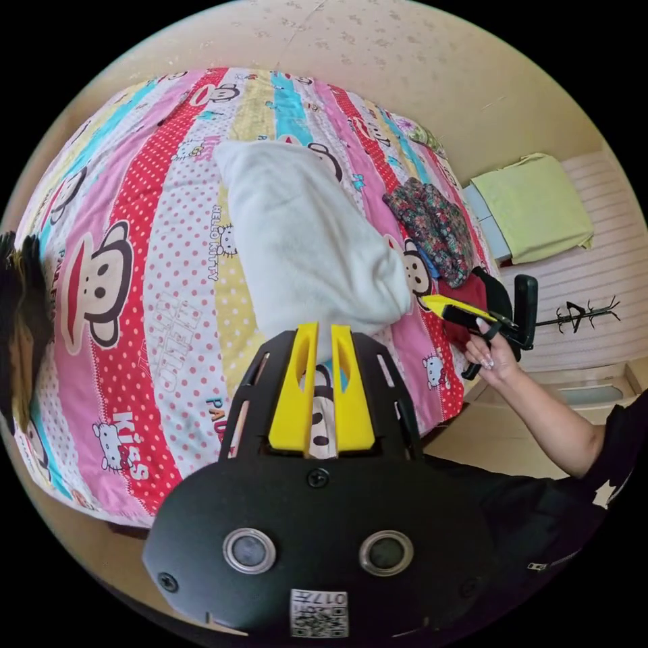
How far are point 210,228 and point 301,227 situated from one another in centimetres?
16.1

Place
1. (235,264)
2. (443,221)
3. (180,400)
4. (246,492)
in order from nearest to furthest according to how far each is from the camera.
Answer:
(246,492), (180,400), (235,264), (443,221)

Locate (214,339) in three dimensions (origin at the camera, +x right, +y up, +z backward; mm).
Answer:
(-154, -11, -235)

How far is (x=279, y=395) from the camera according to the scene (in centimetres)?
7.6

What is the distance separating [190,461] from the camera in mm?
185

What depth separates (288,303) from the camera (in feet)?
0.686

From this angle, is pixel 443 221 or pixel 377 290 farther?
pixel 443 221

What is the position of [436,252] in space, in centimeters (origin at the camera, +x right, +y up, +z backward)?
(29.9, 21.4, -44.0)

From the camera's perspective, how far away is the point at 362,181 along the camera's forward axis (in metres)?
0.418

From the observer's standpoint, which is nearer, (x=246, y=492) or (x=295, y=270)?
(x=246, y=492)

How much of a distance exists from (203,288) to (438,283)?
588 mm

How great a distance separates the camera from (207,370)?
226mm

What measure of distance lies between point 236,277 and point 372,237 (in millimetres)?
214

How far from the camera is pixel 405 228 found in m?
0.456

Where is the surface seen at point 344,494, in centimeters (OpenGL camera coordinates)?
(0.5, -4.6, -4.2)

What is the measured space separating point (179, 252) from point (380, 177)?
58.0 cm

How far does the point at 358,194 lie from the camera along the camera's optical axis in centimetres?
40.3

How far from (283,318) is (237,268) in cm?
12.5

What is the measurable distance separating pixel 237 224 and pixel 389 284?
229 mm

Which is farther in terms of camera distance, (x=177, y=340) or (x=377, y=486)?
(x=177, y=340)

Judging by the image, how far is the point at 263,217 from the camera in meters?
0.187

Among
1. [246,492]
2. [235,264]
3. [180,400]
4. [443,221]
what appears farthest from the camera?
[443,221]

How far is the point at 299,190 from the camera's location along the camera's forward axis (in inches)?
7.78
